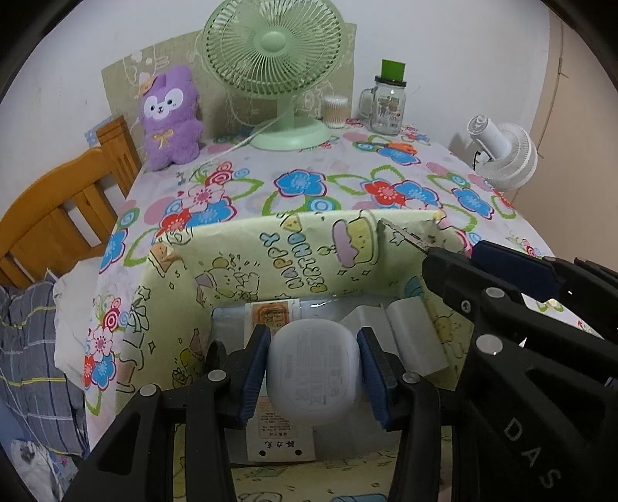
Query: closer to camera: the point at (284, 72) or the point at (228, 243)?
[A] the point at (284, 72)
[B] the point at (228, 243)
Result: [B]
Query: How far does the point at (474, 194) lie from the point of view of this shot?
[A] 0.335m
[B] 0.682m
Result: [A]
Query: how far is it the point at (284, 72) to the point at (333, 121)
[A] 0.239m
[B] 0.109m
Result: [A]
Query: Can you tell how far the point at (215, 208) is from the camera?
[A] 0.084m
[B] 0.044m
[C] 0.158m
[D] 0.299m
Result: [D]
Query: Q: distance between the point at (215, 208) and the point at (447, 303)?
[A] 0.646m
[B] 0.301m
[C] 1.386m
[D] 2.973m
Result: [B]
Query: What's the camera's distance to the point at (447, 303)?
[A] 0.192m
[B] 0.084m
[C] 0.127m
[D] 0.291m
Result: [B]
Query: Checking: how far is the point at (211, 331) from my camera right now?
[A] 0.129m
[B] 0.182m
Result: [B]
